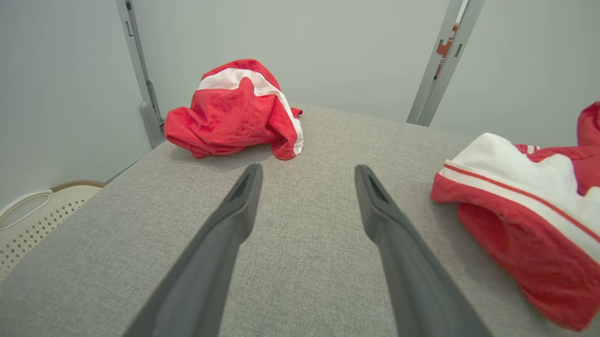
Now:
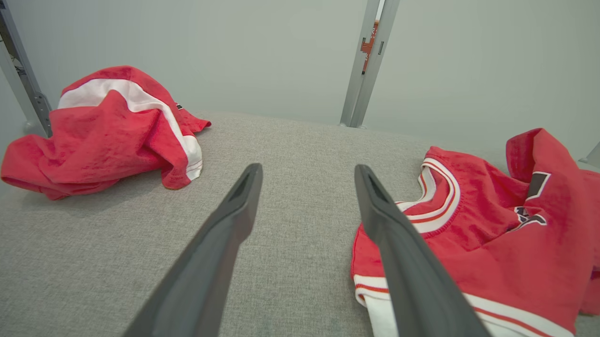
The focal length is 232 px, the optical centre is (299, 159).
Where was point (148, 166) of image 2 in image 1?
[268, 138]
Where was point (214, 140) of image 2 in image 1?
[306, 126]
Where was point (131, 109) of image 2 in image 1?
[255, 94]
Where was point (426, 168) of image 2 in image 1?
hidden
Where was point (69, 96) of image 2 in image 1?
[208, 79]
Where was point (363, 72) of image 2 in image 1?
[435, 77]
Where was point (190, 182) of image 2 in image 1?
[295, 155]
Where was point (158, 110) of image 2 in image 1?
[275, 96]
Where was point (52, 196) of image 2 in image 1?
[197, 154]
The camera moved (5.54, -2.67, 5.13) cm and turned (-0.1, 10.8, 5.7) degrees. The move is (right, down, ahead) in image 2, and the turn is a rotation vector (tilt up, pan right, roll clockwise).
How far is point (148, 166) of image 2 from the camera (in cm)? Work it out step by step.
Same point in image 1: (268, 138)
Lens distortion: small
With the camera's turn undone = (268, 138) rotated by (0.1, -10.8, -5.7) degrees = (220, 142)
Shift in x = 220 - 148 = 72 px
Pixels from centre = 220 - 299 = -79 px
Depth = (focal length × move right - pixels from centre × move ahead) / shift = (232 × 5.54 - (-79) × 5.13) / 72 = (1285.28 - (-405.27)) / 72 = 1690.55 / 72 = 23.5 cm
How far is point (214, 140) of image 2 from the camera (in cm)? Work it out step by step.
Same point in image 1: (306, 126)
Lens distortion: small
With the camera's turn undone = (306, 126) rotated by (0.1, -10.8, -5.7) degrees = (259, 127)
Shift in x = 259 - 214 = 45 px
Pixels from centre = 259 - 299 = -40 px
Depth = (focal length × move right - pixels from centre × move ahead) / shift = (232 × 5.54 - (-40) × 5.13) / 45 = (1285.28 - (-205.2)) / 45 = 1490.48 / 45 = 33.1 cm
